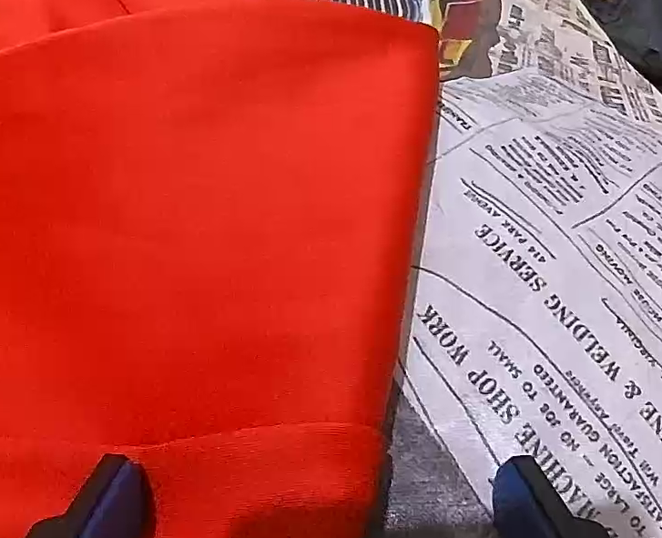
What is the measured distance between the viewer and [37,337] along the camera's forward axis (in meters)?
0.128

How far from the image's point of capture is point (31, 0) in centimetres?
20.6

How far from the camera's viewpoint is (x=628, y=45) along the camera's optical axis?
1.028 m

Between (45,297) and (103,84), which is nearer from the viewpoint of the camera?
(45,297)

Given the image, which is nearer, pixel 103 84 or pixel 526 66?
pixel 103 84

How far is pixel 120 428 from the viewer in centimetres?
11.5

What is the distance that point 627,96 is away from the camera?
0.792 ft

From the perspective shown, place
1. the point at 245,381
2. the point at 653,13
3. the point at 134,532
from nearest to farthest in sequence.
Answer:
the point at 134,532 → the point at 245,381 → the point at 653,13

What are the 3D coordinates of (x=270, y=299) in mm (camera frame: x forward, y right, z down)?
(132, -14, 7)

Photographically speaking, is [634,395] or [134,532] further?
[634,395]

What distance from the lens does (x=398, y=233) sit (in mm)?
143

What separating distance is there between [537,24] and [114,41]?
0.246 meters

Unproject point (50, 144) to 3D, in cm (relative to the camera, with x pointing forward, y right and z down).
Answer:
(15.6, -8.7, -4.1)

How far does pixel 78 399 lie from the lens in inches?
4.70

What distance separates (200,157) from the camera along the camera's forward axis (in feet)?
0.505

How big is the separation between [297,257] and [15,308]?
0.078 metres

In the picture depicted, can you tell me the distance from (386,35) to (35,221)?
127 mm

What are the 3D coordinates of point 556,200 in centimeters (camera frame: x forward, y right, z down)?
(16.3, 7.0, -2.2)

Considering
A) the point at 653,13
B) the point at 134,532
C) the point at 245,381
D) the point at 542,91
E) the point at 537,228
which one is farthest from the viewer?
the point at 653,13

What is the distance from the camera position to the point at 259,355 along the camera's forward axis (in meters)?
0.125

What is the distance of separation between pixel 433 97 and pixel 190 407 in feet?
0.399

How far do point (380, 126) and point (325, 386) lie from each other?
8.1 centimetres
